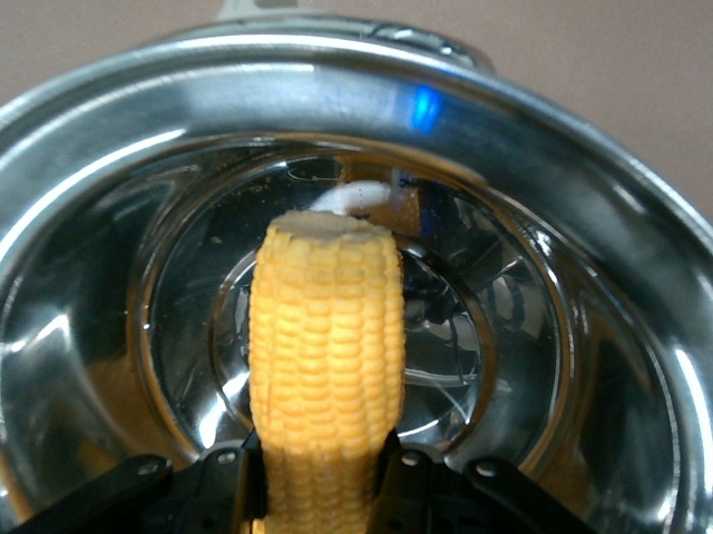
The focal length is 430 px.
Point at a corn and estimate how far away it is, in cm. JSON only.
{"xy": [328, 355], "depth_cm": 11.7}
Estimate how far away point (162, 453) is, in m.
0.186
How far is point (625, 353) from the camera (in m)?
0.141
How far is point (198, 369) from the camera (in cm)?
19.2
